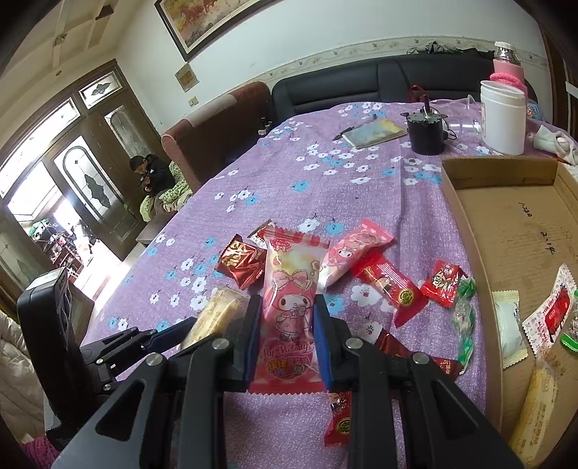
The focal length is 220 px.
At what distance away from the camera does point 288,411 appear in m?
0.128

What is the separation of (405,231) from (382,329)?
10.3 centimetres

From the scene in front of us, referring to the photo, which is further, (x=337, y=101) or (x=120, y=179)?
(x=120, y=179)

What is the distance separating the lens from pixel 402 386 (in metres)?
0.061

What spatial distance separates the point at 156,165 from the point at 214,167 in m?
1.026

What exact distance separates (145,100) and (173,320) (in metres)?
3.538

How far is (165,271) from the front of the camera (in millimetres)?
315

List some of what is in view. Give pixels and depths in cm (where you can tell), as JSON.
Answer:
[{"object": "long red wrapped candy", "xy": [390, 285], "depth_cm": 15.3}, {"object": "white plastic jar", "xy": [502, 115]}, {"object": "tall pink cartoon-rabbit snack bag", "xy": [291, 314], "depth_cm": 11.0}, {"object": "black round canister", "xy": [426, 134], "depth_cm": 24.5}, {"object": "shallow brown cardboard box", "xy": [506, 235]}, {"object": "small red square sweet", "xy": [444, 283], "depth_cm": 13.7}]

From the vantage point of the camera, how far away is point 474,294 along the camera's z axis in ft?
0.396

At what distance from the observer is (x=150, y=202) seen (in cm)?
200.2

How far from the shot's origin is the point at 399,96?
3.079 feet

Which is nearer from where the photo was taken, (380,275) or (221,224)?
(380,275)

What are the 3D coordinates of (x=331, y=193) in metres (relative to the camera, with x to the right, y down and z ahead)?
(0.057, -0.064, 0.281)

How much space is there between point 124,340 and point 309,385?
6.89 inches

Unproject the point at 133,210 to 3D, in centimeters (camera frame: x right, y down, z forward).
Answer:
(-214.3, -44.9, 254.0)

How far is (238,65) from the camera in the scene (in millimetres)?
1498

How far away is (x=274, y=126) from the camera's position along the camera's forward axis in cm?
152.1
